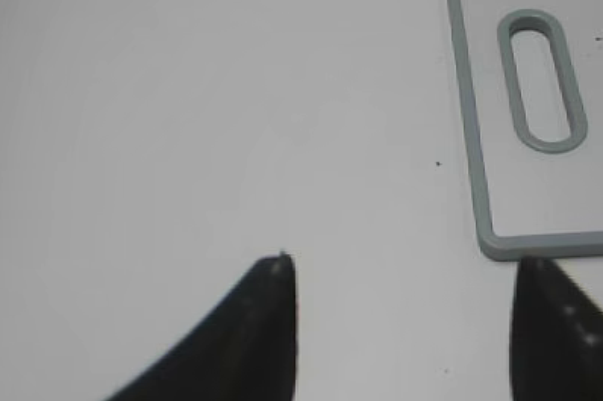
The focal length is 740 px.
The handle at pixel x=526, y=20 lies ahead of the gripper tips, along the gripper axis, by 35.4 centimetres.
To bring the tool in line with the handle at pixel x=526, y=20, nudge it right.
